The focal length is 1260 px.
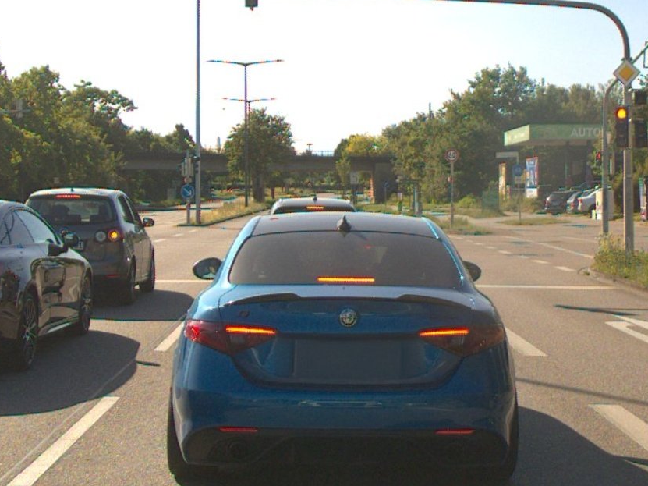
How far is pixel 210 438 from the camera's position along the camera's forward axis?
6.13 metres

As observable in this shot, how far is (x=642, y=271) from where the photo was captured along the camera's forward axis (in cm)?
2317

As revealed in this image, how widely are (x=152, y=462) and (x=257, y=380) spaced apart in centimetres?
98

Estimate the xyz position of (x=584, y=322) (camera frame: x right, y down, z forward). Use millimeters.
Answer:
(3355, 971, 16184)

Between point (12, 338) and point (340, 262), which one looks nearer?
point (340, 262)

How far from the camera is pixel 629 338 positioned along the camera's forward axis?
563 inches

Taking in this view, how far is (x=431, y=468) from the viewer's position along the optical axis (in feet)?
23.1

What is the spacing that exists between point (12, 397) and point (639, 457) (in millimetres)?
4718

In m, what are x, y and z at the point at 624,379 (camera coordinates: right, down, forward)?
(2.62, 1.13, 10.98)

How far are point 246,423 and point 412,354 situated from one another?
864 millimetres

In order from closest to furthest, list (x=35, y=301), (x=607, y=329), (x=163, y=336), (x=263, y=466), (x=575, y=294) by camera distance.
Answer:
(x=263, y=466), (x=35, y=301), (x=163, y=336), (x=607, y=329), (x=575, y=294)

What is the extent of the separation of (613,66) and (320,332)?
2131 centimetres

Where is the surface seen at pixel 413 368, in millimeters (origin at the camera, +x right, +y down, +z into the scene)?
(440, 585, 6175)

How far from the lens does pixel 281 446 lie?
6051mm

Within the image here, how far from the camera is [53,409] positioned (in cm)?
904

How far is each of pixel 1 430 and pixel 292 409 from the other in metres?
2.93

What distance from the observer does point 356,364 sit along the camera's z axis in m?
6.14

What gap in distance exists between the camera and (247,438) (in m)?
6.08

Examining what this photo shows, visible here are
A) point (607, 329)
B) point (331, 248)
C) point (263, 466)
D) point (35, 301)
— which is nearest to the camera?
point (263, 466)

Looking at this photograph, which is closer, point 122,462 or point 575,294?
point 122,462

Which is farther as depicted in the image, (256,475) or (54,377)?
(54,377)

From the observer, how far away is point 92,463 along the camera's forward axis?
7321 millimetres

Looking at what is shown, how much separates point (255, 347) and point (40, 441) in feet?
7.63
